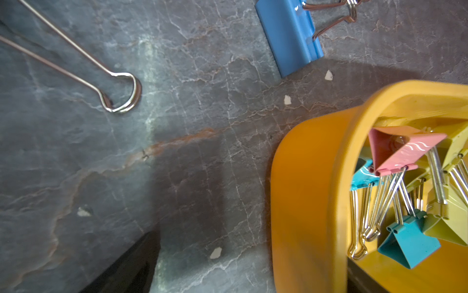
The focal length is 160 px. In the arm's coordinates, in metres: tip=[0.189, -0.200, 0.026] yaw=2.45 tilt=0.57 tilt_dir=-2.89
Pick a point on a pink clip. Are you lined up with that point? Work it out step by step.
Pink clip: at (400, 144)
Where the gripper would land: (223, 223)
Offset right in the picture ≈ 0.109 m
Offset up in the picture ≈ 0.050 m
Picture right, in the arm's axes = (cos(yaw), sin(yaw)) = (cos(2.45), sin(2.45)) = (-0.770, 0.638)
Picture up, in the arm's axes = (-sin(yaw), cos(yaw)) = (-0.638, -0.770)
Move = offset right * picture right + offset up * picture up = 0.109 * (-0.770, 0.638) + 0.050 * (-0.638, -0.770) = (-0.116, 0.031) m
Target = tip + move = (0.189, -0.200) + (-0.116, 0.031) = (0.073, -0.169) m
Distance to move = sqrt((-0.116)^2 + 0.031^2) = 0.120 m
Lined up (within 0.02 m)? 0.120 >= 0.02, so no
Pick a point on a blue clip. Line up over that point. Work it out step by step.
Blue clip: at (286, 21)
Where the gripper would land: (223, 223)
Offset right in the picture ≈ 0.040 m
Offset up in the picture ≈ 0.126 m
Picture right, in the arm's axes = (cos(yaw), sin(yaw)) = (cos(2.45), sin(2.45)) = (-0.770, 0.638)
Picture up, in the arm's axes = (-sin(yaw), cos(yaw)) = (-0.638, -0.770)
Move = offset right * picture right + offset up * picture up = 0.040 * (-0.770, 0.638) + 0.126 * (-0.638, -0.770) = (-0.111, -0.072) m
Target = tip + move = (0.189, -0.200) + (-0.111, -0.072) = (0.078, -0.272) m
Distance to move = sqrt((-0.111)^2 + (-0.072)^2) = 0.132 m
Lined up already (within 0.02 m)? 0.132 >= 0.02, so no
